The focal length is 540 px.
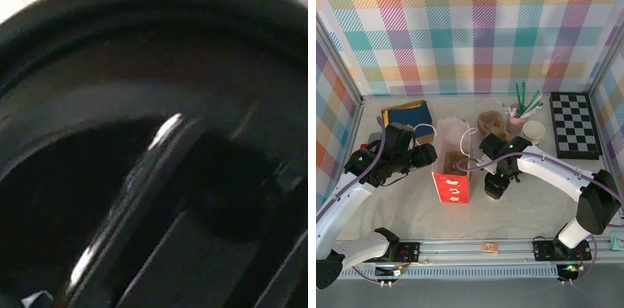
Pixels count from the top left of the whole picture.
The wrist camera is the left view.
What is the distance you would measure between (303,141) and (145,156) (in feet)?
0.078

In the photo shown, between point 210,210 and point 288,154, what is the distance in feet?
0.048

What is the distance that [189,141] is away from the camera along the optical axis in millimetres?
80

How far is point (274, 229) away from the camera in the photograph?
8.4 centimetres

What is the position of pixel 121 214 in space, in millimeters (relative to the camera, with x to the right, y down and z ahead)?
(-5, 9, 84)

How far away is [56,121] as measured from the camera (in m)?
0.079

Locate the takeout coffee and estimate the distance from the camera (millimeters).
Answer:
(173, 221), 84 millimeters

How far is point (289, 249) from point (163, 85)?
0.107 feet

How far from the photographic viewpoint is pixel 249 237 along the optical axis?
0.085m

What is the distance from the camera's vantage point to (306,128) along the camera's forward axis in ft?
0.265

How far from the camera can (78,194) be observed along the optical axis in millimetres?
84

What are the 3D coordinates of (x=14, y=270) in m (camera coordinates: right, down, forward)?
(-0.023, 0.019, 0.088)

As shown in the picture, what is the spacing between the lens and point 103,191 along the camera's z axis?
0.084 m

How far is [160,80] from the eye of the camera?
3.12 inches
